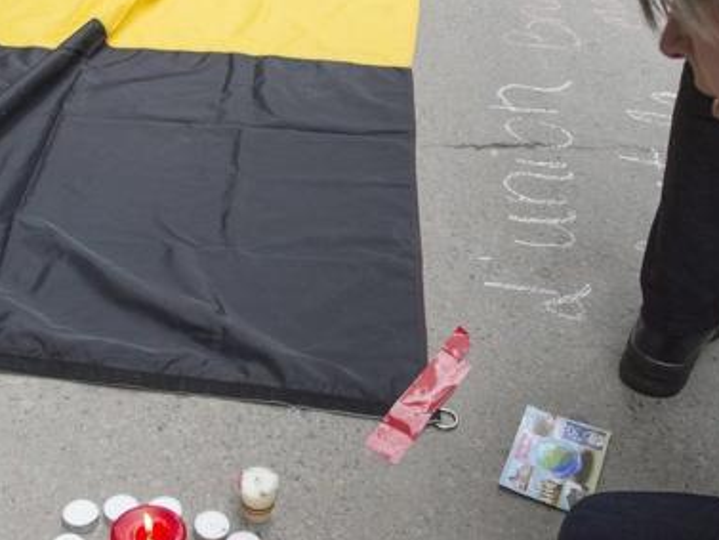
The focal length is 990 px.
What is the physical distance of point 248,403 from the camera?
1.62m

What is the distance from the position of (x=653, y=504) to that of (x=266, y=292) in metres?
0.82

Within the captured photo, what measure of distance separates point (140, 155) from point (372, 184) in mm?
516

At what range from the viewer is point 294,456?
5.05 feet

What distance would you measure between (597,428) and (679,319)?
0.22m

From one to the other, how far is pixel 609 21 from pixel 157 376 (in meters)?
1.94

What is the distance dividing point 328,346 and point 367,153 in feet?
2.16

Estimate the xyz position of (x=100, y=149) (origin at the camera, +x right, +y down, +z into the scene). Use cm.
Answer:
(-58, -27, 215)

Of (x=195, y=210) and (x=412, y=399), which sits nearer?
(x=412, y=399)

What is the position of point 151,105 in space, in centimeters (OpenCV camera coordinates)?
(-50, -39, 232)

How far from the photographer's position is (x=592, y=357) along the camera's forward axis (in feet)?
5.97

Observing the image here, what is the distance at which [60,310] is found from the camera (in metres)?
1.73

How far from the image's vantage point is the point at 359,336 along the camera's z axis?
5.74ft

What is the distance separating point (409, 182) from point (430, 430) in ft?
2.29

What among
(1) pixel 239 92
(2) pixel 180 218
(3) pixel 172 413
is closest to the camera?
(3) pixel 172 413

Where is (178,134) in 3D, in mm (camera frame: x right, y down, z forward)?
(-419, -311, 2238)

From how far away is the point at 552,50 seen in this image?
280 centimetres

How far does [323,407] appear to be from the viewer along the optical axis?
1.63m

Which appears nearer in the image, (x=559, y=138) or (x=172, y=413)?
(x=172, y=413)

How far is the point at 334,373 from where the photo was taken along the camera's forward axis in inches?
65.6

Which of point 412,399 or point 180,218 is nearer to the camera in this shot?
point 412,399

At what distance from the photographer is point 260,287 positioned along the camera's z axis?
1.83 meters

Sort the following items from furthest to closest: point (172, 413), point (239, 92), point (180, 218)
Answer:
point (239, 92) > point (180, 218) > point (172, 413)
